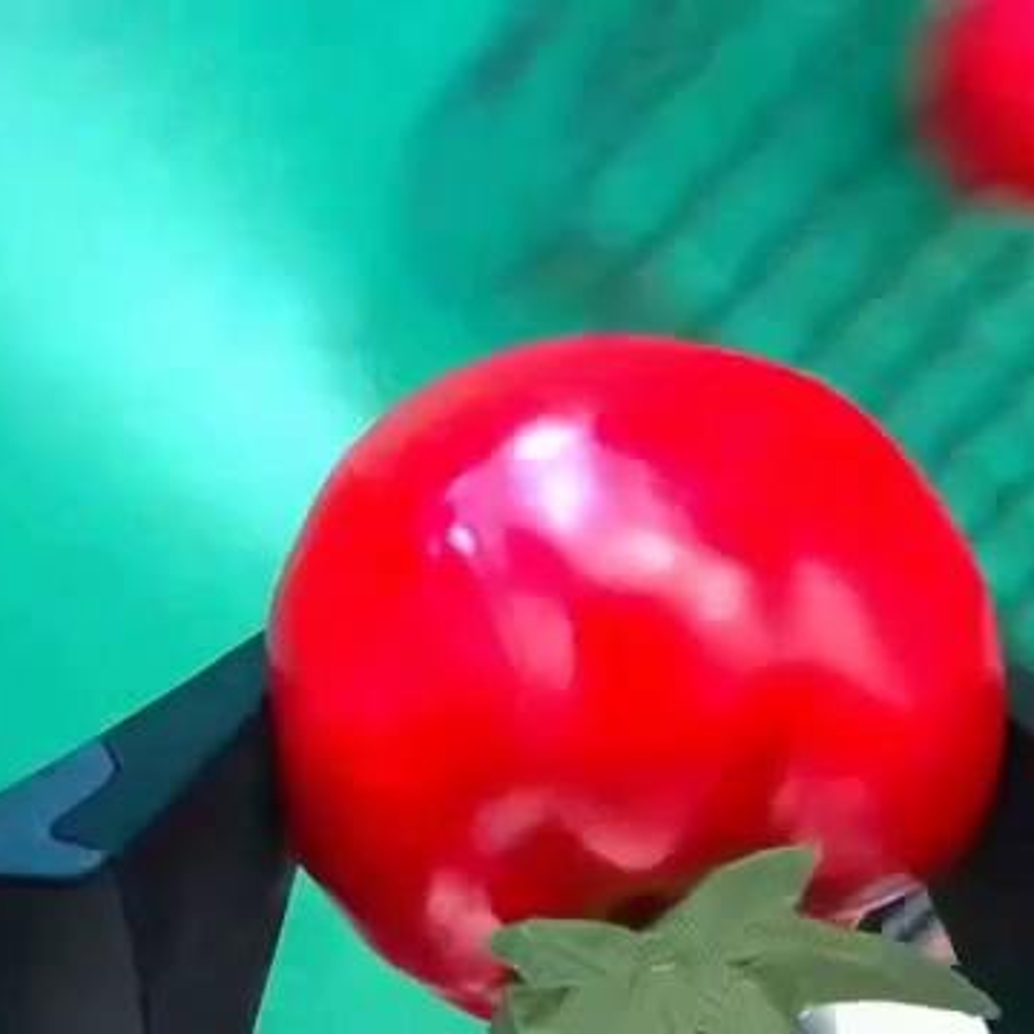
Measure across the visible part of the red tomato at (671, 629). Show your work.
Real size ≈ 6.2 cm
Opposite edges: (279, 749), (964, 540)
Size in pixels = √((964 - 279)² + (749 - 540)²) = 716 px
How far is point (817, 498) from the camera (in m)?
0.075
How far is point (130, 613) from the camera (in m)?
0.284
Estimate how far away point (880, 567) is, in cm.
7.4
